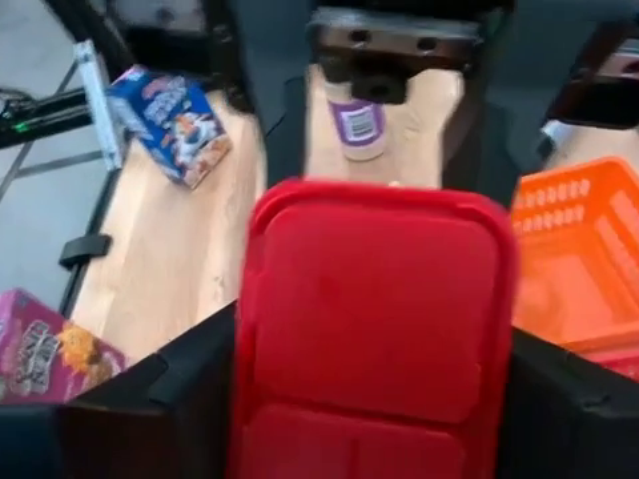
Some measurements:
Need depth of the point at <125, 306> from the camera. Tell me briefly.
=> About 394 mm.
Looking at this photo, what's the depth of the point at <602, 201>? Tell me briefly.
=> About 294 mm.
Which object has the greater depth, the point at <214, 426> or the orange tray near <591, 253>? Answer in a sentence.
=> The more distant is the orange tray near <591, 253>.
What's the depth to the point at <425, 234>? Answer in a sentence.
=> I'd estimate 73 mm.
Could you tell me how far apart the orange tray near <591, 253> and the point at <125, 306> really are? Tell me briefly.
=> Close to 383 mm.
